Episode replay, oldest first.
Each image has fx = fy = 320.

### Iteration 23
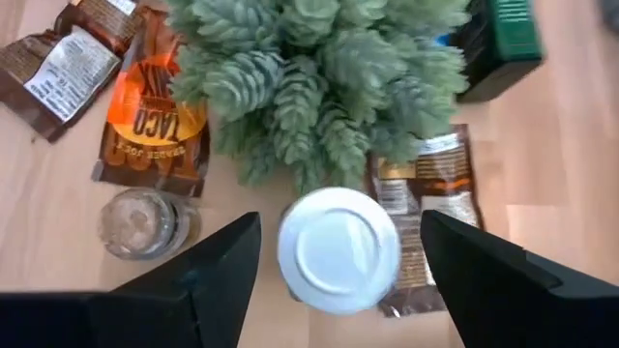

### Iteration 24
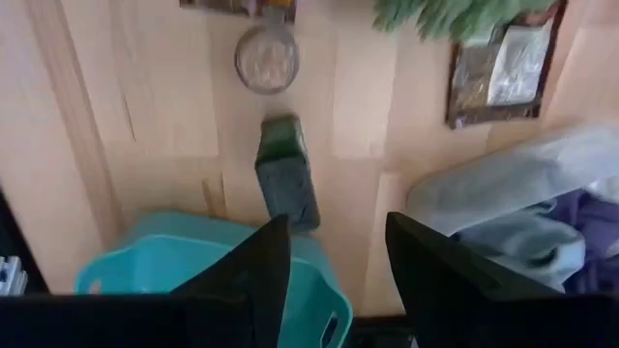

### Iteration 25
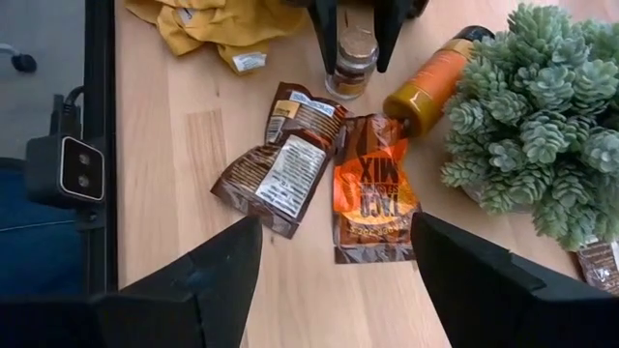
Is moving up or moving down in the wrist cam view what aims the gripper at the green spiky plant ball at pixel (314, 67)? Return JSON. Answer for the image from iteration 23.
{"estimate": "up"}
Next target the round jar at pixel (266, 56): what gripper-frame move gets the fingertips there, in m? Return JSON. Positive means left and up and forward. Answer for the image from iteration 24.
{"left_m": 0.034, "up_m": 0.055, "forward_m": 0.095}
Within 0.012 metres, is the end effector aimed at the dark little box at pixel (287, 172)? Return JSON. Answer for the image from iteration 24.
{"estimate": false}
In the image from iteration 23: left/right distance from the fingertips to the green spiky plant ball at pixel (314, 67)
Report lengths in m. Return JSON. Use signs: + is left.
{"left_m": 0.008}
